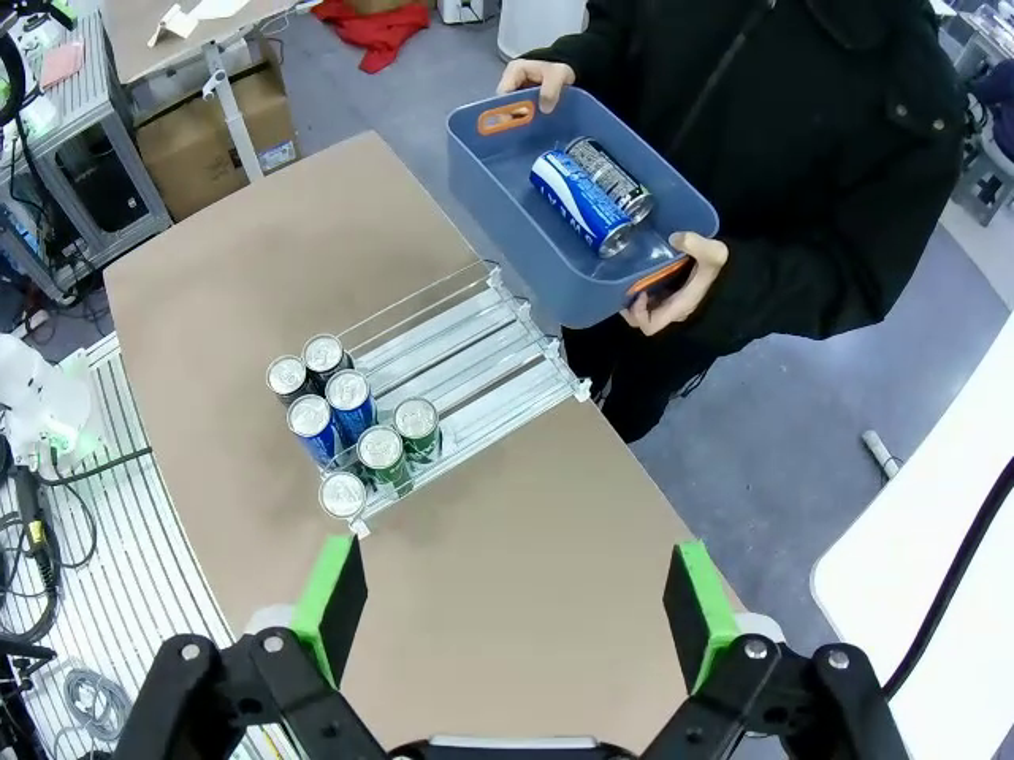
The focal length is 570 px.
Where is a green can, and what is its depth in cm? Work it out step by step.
Location: (417, 420)
Endpoints: (398, 430), (439, 430)
Apparent size = 439 − 398 = 41 px
True size ≈ 4.7 cm
Depth = focal length × true size ÷ apparent size = 570 × 4.7 ÷ 41 = 65.3 cm
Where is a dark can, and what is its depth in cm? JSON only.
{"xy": [625, 190], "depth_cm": 59.3}
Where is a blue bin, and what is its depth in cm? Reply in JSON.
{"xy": [498, 135], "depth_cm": 63.4}
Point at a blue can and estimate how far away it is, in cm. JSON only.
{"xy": [593, 214], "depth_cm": 57.5}
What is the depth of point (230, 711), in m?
0.090
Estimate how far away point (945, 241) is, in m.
2.303
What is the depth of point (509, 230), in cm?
56.8
